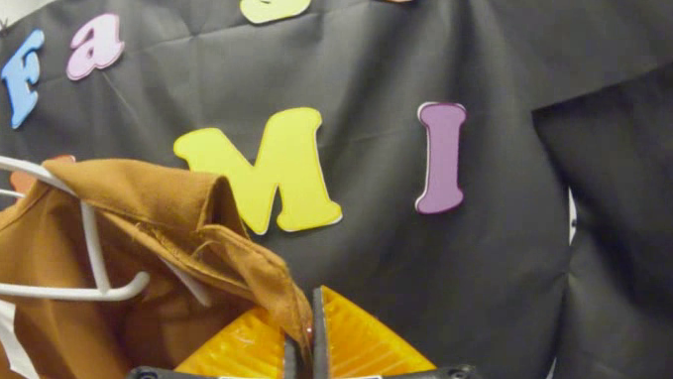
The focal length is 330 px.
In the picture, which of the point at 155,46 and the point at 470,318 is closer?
the point at 155,46

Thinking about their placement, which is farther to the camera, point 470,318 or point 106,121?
point 470,318

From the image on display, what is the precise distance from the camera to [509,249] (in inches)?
29.73

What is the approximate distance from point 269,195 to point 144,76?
1.588 feet

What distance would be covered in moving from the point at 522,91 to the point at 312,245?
68.5 cm

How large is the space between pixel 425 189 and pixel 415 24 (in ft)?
1.590

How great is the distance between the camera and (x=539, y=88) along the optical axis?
626 mm

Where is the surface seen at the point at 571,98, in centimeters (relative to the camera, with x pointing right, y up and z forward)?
(53.2, 21.0, 53.8)

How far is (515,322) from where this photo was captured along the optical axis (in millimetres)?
781

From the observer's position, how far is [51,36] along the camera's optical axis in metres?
0.581

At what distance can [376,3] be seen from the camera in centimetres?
69.5

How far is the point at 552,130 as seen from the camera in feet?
2.088

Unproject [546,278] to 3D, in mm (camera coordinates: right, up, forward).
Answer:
(611, -299, 741)

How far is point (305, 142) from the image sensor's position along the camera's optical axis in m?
0.721

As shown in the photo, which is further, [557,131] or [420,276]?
[420,276]

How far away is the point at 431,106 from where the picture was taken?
2.364ft

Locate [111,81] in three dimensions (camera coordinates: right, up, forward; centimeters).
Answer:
(-59.1, 31.6, 64.2)

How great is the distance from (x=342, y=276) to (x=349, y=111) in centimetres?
44.5

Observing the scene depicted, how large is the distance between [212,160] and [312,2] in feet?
1.785

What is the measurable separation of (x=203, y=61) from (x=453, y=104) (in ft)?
2.099

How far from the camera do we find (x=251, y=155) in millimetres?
713
